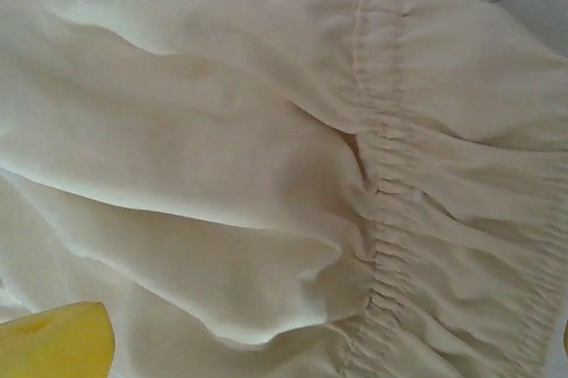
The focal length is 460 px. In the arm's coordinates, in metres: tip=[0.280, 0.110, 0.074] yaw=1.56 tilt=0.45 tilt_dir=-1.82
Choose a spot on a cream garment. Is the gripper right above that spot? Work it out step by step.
Cream garment: at (254, 140)
Going straight down, the gripper lands at: (381, 257)
Error right in the picture ≈ -0.033 m
Error up in the picture ≈ 0.029 m
Picture right, in the arm's axes = (cos(yaw), sin(yaw)) = (cos(1.56), sin(1.56)) = (0.011, 1.000)
Picture up, in the arm's axes = (-sin(yaw), cos(yaw)) = (-1.000, 0.011)
Move = error right × picture right + error up × picture up = -0.033 × (0.011, 1.000) + 0.029 × (-1.000, 0.011) = (-0.029, -0.033) m
Target = tip + move = (0.280, 0.110) + (-0.029, -0.033) = (0.251, 0.077) m
Distance to move = √((-0.029)² + (-0.033)²) = 0.044 m
Lined up (within 0.02 m)? 0.044 ≥ 0.02, so no
